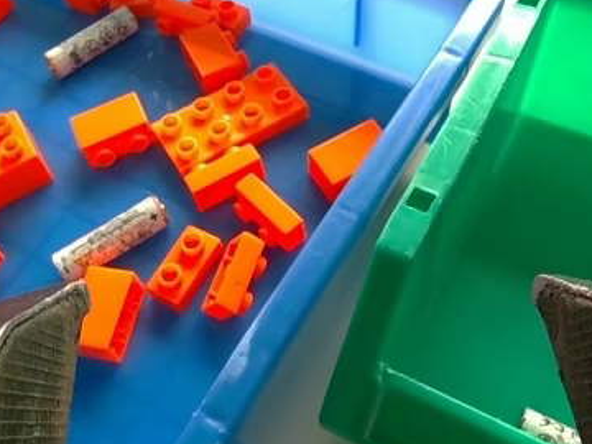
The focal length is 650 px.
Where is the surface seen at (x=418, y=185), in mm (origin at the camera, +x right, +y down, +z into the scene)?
(33, -10, 179)

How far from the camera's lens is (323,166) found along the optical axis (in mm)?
255

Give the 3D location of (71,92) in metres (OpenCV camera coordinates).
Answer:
(-0.105, -0.061, 0.301)

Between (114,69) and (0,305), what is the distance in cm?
24.6

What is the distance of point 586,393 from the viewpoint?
89 millimetres

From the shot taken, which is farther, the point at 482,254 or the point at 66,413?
the point at 482,254

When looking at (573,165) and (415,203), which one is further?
(573,165)

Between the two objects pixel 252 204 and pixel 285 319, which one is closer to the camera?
pixel 285 319

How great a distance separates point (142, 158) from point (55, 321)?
0.200 meters

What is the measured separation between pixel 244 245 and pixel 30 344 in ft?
0.530

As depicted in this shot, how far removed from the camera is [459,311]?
0.231 m

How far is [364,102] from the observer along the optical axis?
0.288m

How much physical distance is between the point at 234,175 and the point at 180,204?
2.7cm

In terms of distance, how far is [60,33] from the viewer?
323 millimetres

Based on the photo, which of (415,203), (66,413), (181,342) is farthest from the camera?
(181,342)

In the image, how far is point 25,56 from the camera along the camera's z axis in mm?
316

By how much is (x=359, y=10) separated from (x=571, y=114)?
9.7cm

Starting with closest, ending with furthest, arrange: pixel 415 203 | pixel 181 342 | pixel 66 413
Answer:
pixel 66 413
pixel 415 203
pixel 181 342

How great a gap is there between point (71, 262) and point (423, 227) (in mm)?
132

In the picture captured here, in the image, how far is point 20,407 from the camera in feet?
0.233

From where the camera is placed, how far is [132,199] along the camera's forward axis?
26.6 cm

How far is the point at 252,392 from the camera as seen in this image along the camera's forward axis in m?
0.175

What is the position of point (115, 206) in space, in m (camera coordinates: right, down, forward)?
(-0.074, -0.006, 0.264)
